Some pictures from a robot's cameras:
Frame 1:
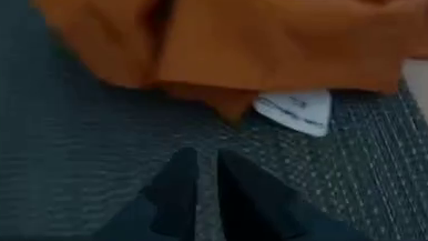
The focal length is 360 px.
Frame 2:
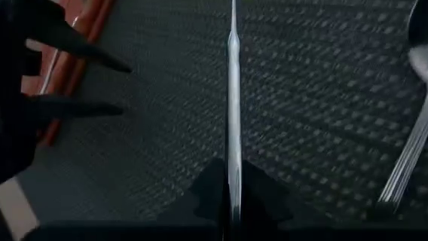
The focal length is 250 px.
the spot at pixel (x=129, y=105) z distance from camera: 26.3 centimeters.
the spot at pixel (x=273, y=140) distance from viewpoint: 15.6 centimeters.
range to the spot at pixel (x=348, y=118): 13.4 centimeters.
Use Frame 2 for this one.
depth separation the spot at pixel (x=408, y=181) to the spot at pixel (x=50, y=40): 5.9 centimeters.
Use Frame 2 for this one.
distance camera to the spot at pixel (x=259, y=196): 7.0 centimeters.
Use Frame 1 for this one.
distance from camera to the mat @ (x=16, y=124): 21.6 centimeters.
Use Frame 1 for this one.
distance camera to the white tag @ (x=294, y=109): 23.5 centimeters.
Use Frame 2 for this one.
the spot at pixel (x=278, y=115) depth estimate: 15.9 centimeters.
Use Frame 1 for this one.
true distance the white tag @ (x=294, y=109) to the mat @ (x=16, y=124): 17.8 centimeters.
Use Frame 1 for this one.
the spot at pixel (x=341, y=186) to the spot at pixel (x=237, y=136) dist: 6.4 centimeters.
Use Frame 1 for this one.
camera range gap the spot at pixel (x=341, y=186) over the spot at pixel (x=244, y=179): 13.2 centimeters.
